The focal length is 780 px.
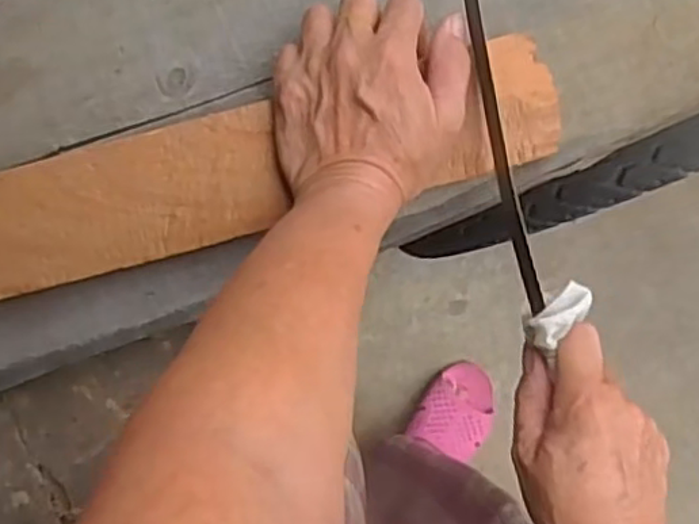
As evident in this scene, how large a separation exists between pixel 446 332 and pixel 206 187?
776 millimetres

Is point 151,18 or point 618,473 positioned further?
point 151,18

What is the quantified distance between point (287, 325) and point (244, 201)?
199 millimetres

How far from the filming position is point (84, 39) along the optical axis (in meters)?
0.455

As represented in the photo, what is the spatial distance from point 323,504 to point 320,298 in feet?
0.263

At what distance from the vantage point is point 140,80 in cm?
46.0

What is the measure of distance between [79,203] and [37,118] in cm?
6.7

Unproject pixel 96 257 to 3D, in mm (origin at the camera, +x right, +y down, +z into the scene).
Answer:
(-148, -2, 443)

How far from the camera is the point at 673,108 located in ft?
1.526

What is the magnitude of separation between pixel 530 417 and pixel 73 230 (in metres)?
0.275

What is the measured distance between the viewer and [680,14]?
46.0 centimetres

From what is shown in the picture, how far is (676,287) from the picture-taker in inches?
45.04

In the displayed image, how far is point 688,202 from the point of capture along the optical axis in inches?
43.98

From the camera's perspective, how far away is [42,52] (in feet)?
1.492

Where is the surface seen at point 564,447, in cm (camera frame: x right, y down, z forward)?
(10.7, 9.4, 40.3)

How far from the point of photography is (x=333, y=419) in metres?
0.256

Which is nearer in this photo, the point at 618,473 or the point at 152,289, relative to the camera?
the point at 618,473

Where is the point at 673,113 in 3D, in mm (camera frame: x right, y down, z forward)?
(183, -84, 467)

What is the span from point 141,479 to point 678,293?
3.559 feet

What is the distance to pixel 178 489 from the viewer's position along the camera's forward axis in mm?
185
